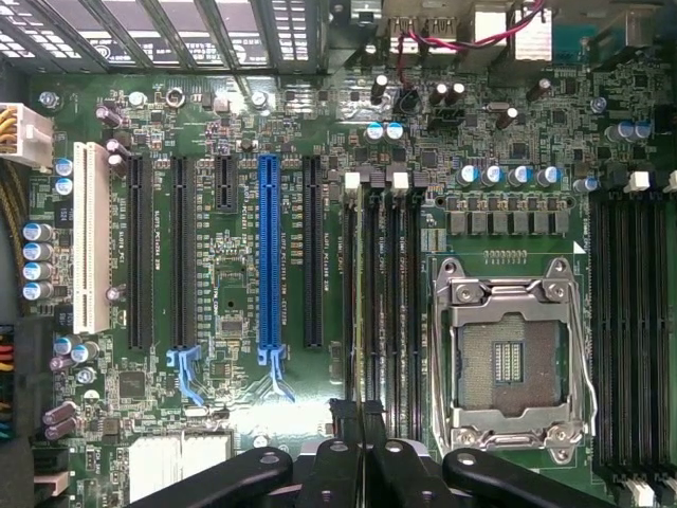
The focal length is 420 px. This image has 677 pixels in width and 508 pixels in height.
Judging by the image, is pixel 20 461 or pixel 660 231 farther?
pixel 660 231

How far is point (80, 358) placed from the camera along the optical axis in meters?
0.19

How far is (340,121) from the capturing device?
0.671 feet

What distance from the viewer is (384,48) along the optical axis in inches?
7.78

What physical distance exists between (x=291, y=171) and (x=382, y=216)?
49 millimetres

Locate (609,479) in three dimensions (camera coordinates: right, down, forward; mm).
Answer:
(132, 107, 200)

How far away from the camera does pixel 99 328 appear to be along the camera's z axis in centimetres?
18.9

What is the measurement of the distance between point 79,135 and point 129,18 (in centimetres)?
6.8

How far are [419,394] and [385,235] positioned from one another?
0.259 ft

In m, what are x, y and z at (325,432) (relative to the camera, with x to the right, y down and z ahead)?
(-0.006, 0.084, 0.202)

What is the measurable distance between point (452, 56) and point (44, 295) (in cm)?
22.0

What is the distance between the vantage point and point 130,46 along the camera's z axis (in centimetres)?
17.9

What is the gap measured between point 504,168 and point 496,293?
0.06m

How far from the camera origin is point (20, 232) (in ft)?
0.63

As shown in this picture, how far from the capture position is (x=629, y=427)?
0.21 metres

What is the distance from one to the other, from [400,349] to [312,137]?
11.2cm

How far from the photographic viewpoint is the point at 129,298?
0.638ft

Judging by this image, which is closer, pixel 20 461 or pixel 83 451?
pixel 20 461

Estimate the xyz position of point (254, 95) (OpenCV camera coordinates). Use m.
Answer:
(-0.041, -0.080, 0.202)

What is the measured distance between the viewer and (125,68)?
196mm
